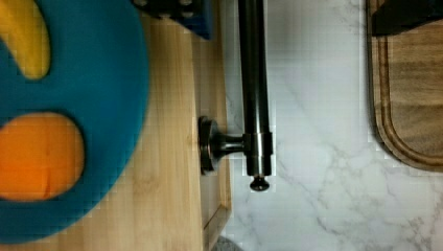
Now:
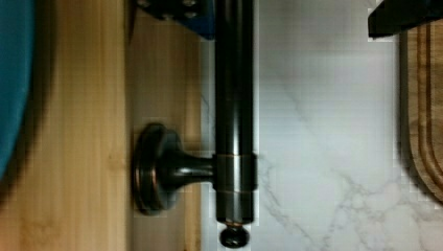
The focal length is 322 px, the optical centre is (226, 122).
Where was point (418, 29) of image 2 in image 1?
[378, 39]
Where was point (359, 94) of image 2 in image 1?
[340, 86]
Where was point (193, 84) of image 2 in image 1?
[219, 85]
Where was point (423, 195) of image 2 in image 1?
[387, 154]
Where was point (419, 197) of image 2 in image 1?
[385, 156]
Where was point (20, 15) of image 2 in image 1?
[136, 58]
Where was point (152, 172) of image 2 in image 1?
[207, 146]
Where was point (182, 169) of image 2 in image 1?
[225, 145]
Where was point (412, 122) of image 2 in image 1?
[376, 105]
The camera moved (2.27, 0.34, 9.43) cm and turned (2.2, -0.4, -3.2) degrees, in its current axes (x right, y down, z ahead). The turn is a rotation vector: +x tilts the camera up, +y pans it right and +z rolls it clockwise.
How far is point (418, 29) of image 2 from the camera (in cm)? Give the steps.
Same point in image 1: (378, 39)
Lens distortion: small
Without the rotation = (378, 39) rotated by (-2.2, 0.4, 3.2) degrees = (383, 60)
Disparity in x = 383 - 418 = -35 px
Pixels from centre = 383 - 226 = 157 px
Depth = (focal length × move right - pixels from centre × move ahead) / disparity = (322 × 2.27 - 157 × 9.43) / (-35) = (730.94 - 1480.51) / (-35) = -749.57 / (-35) = 21.4 cm
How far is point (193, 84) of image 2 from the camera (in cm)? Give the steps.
Same point in image 1: (219, 85)
Lens distortion: small
Without the rotation = (219, 85) rotated by (-2.2, 0.4, 3.2) degrees = (223, 97)
Disparity in x = 223 - 193 = 30 px
Pixels from centre = 223 - 226 = -3 px
Depth = (focal length × move right - pixels from centre × move ahead) / disparity = (322 × 2.27 - (-3) × 9.43) / 30 = (730.94 - (-28.29)) / 30 = 759.23 / 30 = 25.3 cm
